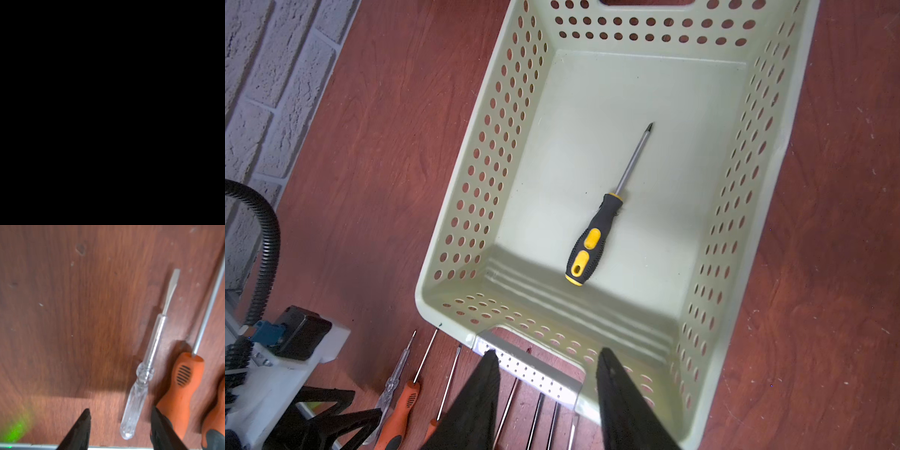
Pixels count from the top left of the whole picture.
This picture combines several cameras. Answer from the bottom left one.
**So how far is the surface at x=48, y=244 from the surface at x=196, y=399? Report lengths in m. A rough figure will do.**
0.15

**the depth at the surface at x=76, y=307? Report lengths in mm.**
81

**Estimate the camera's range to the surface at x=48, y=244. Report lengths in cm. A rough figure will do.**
7

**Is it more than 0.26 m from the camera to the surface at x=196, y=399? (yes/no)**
no

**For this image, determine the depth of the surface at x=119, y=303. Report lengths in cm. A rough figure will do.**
8

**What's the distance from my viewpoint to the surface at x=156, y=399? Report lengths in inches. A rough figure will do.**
4

